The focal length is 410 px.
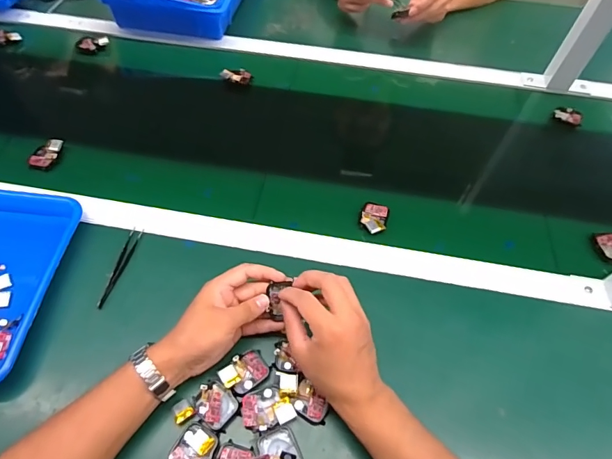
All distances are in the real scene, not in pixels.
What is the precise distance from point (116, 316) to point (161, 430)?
146mm

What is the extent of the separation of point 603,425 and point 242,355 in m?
0.39

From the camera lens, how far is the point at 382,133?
3.963 feet

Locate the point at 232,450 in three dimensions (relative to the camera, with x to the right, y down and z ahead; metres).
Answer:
(-0.072, 0.216, 0.397)

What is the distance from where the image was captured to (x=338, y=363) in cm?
37.5

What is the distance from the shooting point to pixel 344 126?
3.933ft

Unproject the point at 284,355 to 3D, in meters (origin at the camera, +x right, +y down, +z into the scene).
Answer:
(-0.024, 0.138, 0.450)

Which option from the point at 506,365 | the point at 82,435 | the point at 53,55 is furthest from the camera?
the point at 53,55

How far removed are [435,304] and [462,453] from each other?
0.16 m

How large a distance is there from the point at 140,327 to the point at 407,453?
317 millimetres

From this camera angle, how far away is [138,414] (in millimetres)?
378

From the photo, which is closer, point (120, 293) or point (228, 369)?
point (228, 369)

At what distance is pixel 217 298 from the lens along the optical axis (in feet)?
1.38

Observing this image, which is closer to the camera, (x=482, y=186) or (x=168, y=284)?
(x=168, y=284)

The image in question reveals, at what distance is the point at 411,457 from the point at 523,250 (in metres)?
0.33

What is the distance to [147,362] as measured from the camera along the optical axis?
0.39 meters

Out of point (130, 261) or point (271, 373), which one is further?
point (130, 261)

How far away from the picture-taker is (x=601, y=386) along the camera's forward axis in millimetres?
465

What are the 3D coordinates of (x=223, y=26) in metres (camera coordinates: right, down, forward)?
(-0.155, -0.378, 0.763)

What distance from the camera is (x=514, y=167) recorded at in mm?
943

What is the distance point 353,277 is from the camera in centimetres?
51.7

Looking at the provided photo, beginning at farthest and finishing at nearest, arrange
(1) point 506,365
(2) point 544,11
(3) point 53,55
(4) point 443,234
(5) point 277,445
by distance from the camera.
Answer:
(3) point 53,55
(2) point 544,11
(4) point 443,234
(1) point 506,365
(5) point 277,445

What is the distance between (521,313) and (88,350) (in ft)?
1.65
